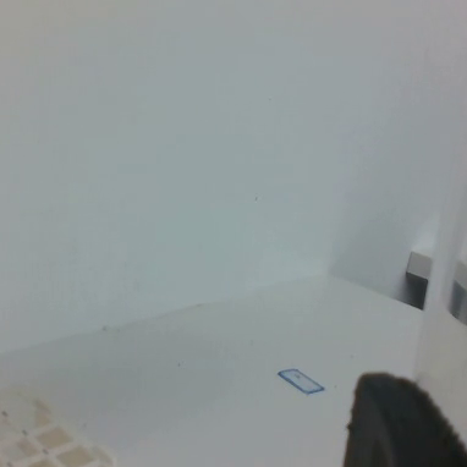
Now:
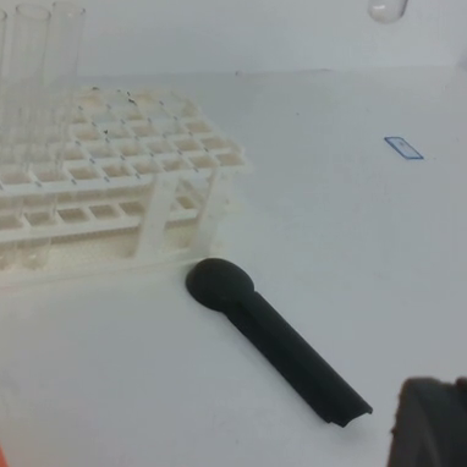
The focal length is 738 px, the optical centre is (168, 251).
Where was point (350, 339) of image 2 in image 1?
out of view
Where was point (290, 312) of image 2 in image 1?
out of view
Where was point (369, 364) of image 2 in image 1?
out of view
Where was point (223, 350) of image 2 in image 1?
out of view
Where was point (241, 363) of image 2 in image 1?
out of view
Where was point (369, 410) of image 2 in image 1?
out of view
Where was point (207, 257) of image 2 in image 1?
out of view
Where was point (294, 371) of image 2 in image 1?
out of view
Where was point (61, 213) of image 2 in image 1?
out of view
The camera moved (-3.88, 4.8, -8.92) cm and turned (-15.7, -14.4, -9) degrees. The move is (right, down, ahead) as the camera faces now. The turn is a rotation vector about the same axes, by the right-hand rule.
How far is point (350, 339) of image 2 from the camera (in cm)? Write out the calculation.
Match in image 1: out of view, so can't triangulate
Estimated depth ≈ 44.4 cm
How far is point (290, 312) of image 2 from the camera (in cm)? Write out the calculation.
Match in image 1: out of view, so can't triangulate
Estimated depth ≈ 45.3 cm
